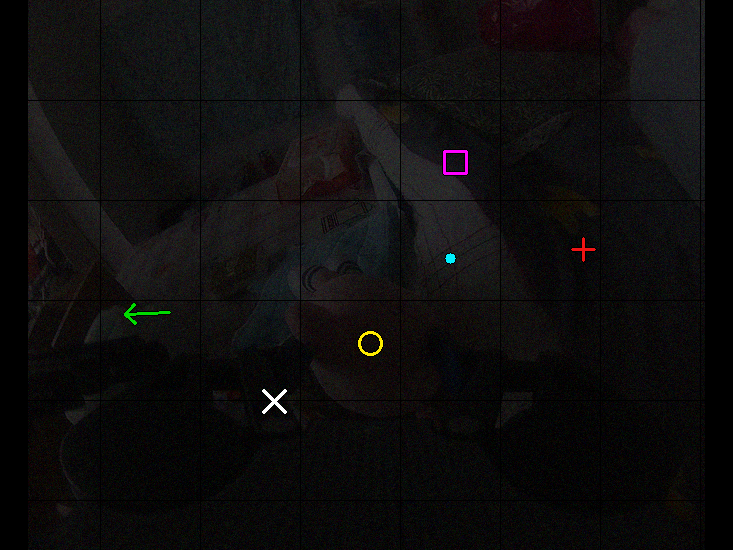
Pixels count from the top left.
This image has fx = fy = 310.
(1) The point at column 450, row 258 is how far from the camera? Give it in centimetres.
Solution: 22.1 cm
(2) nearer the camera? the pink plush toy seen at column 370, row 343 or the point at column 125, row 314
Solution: The pink plush toy seen at column 370, row 343
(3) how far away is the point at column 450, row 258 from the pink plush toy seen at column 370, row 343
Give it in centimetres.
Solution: 12.1 cm
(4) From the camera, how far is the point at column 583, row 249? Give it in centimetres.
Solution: 21.1 cm
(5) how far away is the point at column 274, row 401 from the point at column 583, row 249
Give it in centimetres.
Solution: 24.3 cm
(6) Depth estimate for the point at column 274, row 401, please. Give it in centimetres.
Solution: 6.4 cm
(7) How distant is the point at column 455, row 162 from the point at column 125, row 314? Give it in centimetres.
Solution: 37.9 cm
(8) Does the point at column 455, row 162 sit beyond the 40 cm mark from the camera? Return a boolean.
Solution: False
